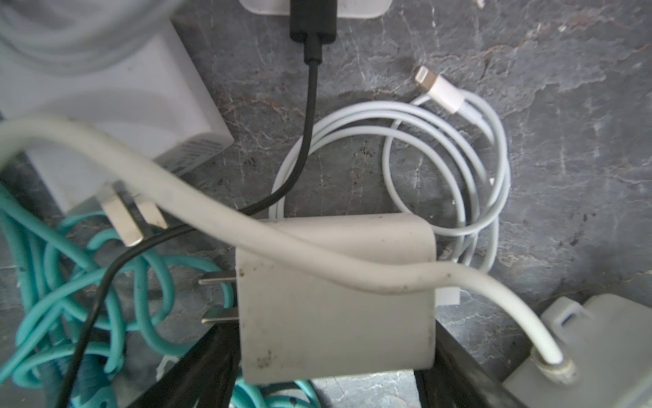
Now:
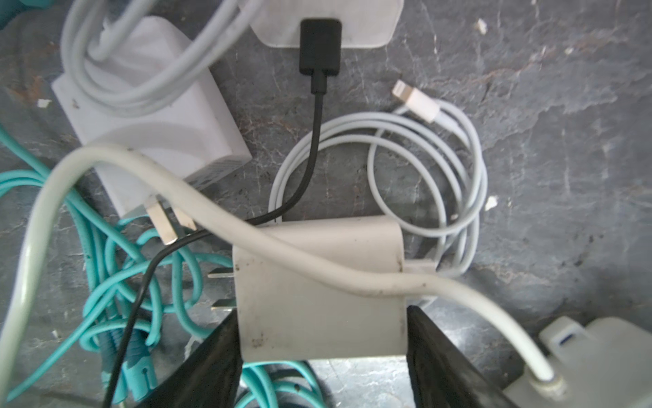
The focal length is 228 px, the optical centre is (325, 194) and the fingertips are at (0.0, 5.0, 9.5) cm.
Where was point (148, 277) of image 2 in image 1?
[104, 289]
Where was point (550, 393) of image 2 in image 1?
[560, 376]
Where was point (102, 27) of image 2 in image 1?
out of view
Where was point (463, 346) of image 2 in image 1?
[467, 337]
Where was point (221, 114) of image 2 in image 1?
[195, 84]
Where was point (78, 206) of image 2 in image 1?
[6, 207]
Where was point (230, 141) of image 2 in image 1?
[208, 116]
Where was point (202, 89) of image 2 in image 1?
[169, 50]
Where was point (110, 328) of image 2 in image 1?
[55, 357]
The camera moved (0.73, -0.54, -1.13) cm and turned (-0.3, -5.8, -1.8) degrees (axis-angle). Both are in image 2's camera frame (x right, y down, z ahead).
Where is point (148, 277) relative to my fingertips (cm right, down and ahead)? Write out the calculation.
Same point in image 1: (104, 289)
Lens distortion: small
With the camera's turn undone = (104, 289) rotated by (0.3, 5.8, 1.8) degrees = (143, 274)
Shift in x = 143 - 148 = -5 px, too small to triangulate
Estimated depth ≈ 9.7 cm
Right of the camera ≈ -7.6 cm
Down from the camera ≈ 3.3 cm
From the fingertips = (right, down, depth) - fingertips = (-7.6, 3.3, 9.7) - (0.0, 5.0, 9.5) = (-7.6, -1.7, 0.2) cm
Is that point where the fingertips would close? no
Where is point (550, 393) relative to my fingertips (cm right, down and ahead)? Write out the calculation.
Same point in image 1: (560, 376)
Lens distortion: small
With the camera's turn undone = (560, 376) rotated by (0.3, 5.8, 1.8) degrees = (605, 404)
Shift in x = 605 - 550 = 55 px
Pixels from centre = 605 - 325 = 280 px
Depth = (focal length * move right - pixels from centre * move ahead) / shift = (228 * 0.73 - 280 * (-1.13)) / 55 = (166.44 - (-316.4)) / 55 = 482.84 / 55 = 8.8 cm
Right of the camera ≈ 8.6 cm
Down from the camera ≈ 7.1 cm
From the fingertips = (right, down, depth) - fingertips = (8.6, 7.1, 8.8) - (0.0, 5.0, 9.5) = (8.6, 2.1, -0.7) cm
Is that point where the fingertips would close? no
